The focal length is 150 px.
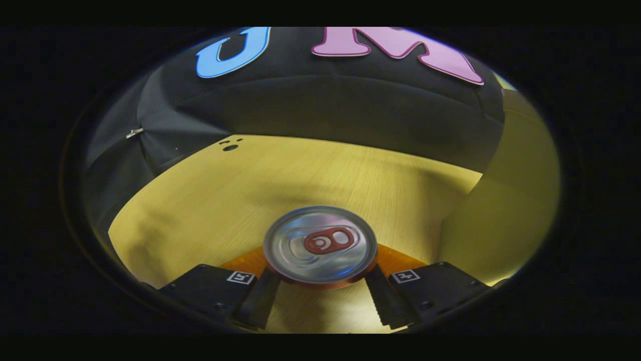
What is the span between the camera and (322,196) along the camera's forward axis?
0.248 metres

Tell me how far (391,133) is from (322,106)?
7.83 inches

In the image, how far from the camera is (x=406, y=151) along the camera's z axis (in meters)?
0.376

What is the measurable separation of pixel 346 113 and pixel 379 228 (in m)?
0.319

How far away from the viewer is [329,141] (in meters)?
0.430

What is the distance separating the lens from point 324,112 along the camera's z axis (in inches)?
13.86

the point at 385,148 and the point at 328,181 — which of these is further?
the point at 385,148

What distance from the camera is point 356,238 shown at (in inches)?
4.10

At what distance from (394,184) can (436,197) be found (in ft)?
0.354

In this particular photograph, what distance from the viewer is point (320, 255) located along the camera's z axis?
3.78 inches

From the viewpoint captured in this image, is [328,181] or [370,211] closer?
[370,211]

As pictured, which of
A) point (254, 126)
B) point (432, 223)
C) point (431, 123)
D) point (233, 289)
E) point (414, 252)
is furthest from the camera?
point (254, 126)

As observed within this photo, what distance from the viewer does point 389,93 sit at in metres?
0.234

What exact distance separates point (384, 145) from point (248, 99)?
0.468 meters

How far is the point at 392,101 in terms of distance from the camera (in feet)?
0.823

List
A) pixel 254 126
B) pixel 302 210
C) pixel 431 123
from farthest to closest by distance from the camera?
1. pixel 254 126
2. pixel 431 123
3. pixel 302 210

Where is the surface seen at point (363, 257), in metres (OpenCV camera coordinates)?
(0.030, 0.052, 0.094)

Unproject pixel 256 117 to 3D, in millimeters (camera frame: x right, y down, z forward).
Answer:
(-227, -298, 428)

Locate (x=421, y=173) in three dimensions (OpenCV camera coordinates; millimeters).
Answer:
(251, -54, 312)

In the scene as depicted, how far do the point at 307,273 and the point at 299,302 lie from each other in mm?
76

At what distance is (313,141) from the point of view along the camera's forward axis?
0.418 metres

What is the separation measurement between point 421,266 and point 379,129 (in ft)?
1.240

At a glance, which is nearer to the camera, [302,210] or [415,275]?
[415,275]
